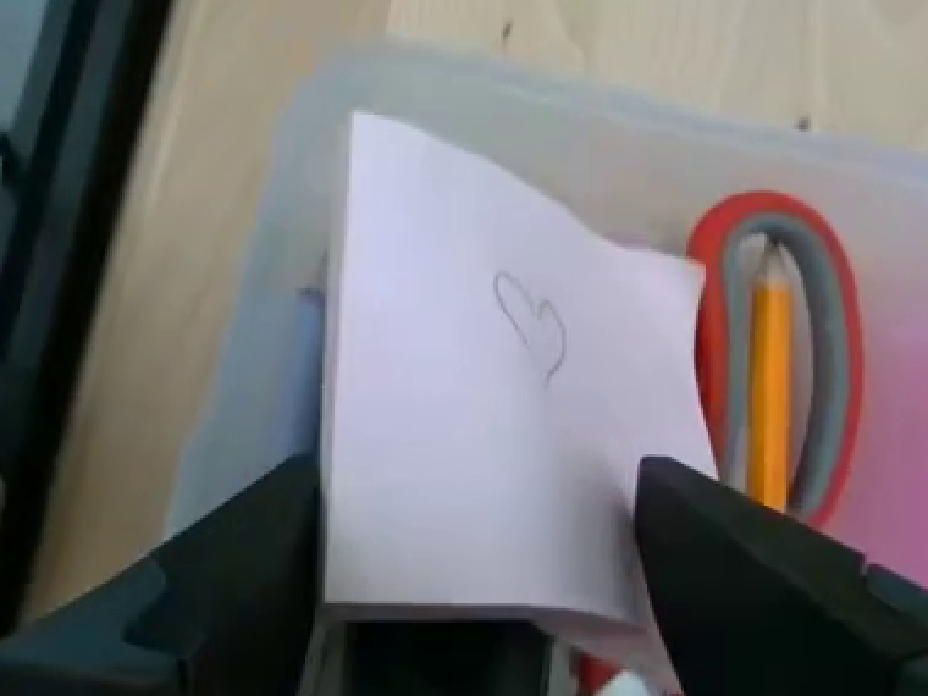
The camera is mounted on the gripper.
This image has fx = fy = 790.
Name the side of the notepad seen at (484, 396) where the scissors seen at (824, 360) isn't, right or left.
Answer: left
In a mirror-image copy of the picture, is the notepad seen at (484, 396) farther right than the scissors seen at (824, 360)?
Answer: yes
